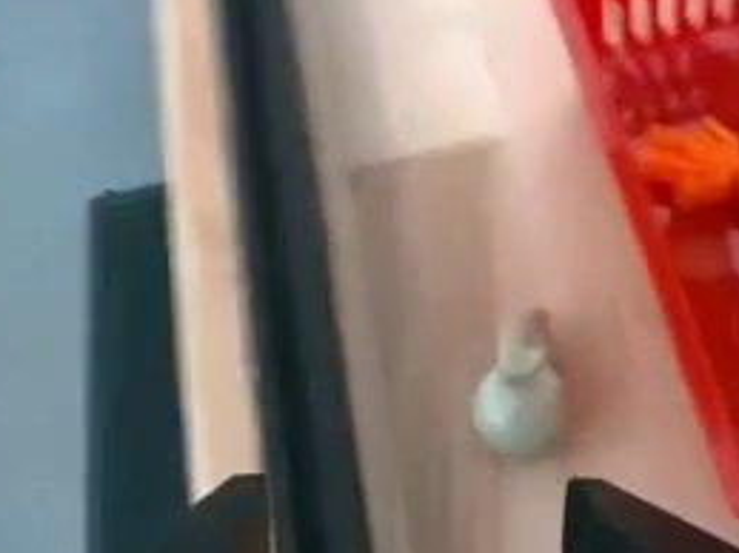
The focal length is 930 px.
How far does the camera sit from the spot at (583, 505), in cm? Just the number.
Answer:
9.8
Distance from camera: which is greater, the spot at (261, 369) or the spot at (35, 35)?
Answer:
spot at (35, 35)
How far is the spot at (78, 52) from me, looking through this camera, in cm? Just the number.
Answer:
148.2
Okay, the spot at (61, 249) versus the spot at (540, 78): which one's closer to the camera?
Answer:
spot at (540, 78)
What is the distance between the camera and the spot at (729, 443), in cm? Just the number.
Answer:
15.3
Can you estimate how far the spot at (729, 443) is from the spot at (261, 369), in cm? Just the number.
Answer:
10.9
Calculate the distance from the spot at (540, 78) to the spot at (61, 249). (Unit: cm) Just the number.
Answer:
117.0
